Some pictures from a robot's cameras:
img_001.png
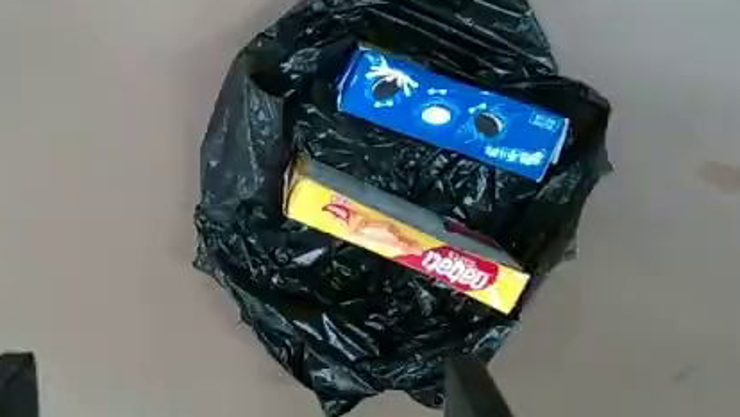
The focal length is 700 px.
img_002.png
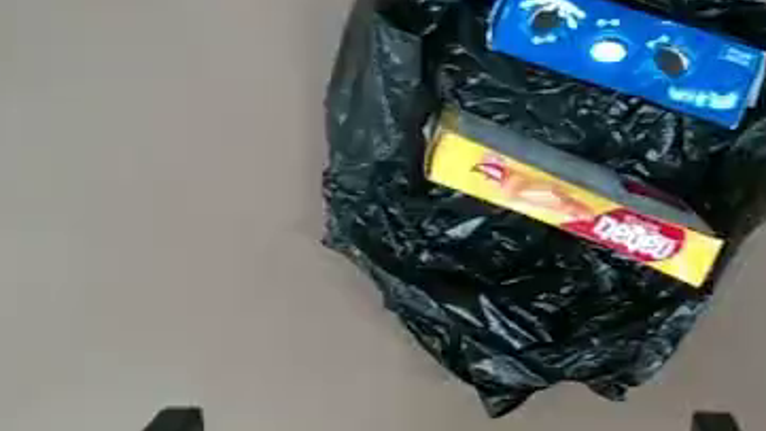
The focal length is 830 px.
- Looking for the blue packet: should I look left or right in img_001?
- Right.
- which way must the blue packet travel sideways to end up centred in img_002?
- Left.
